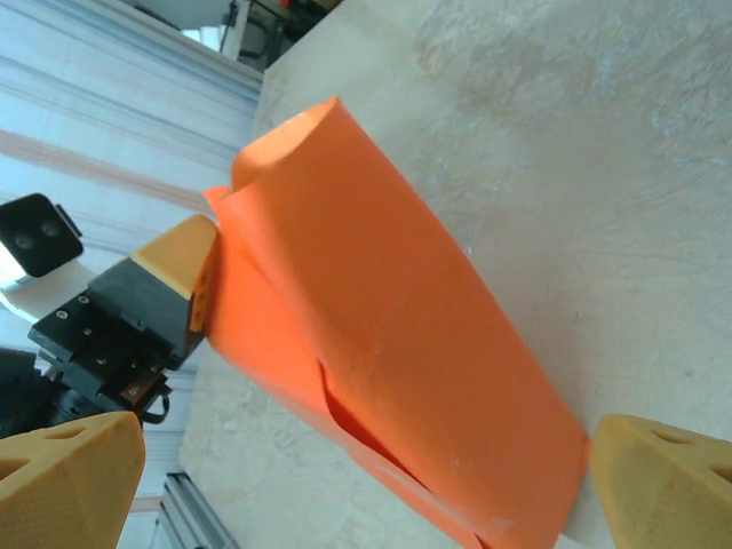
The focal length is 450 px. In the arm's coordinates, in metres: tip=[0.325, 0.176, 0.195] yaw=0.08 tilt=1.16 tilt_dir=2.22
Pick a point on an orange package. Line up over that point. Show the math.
Orange package: pixel (351, 308)
Going straight down, the gripper lands at: (693, 453)
Gap right in the picture: about -0.039 m
Gap up in the picture: about 0.043 m
Picture right, in the arm's axes = (cos(yaw), sin(yaw)) = (cos(0.08), sin(0.08)) = (0.997, 0.080)
Picture up, in the arm's axes = (-sin(yaw), cos(yaw)) = (-0.080, 0.997)
Move = gap right * picture right + gap up * picture up = -0.039 * (0.997, 0.080) + 0.043 * (-0.080, 0.997) = (-0.042, 0.040) m
New position = tip + move = (0.325, 0.176) + (-0.042, 0.040) = (0.283, 0.216) m
Length of the move = sqrt((-0.042)^2 + 0.040^2) = 0.058 m
Lined up already (within 0.02 m)? 0.058 >= 0.02, so no
